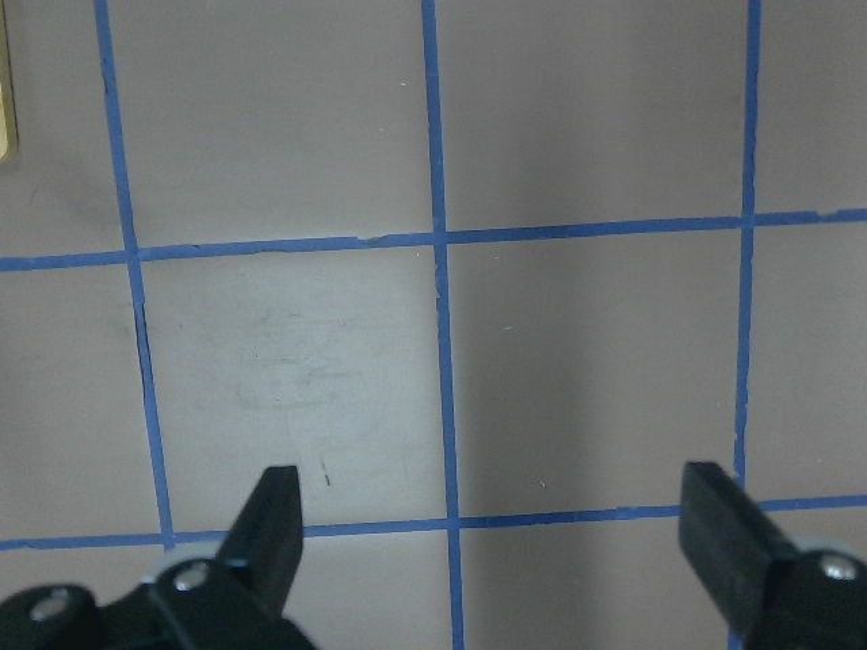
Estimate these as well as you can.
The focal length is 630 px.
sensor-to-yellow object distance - 18.6 inches.
